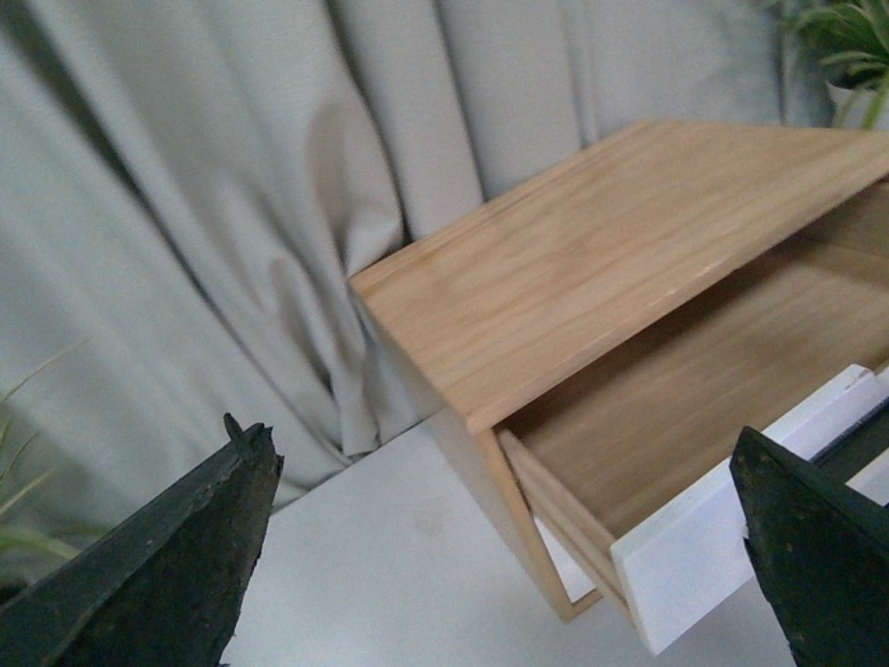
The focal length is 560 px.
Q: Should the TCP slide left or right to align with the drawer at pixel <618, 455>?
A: right
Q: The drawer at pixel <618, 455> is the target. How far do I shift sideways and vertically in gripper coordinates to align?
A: right: 100 mm, down: 163 mm
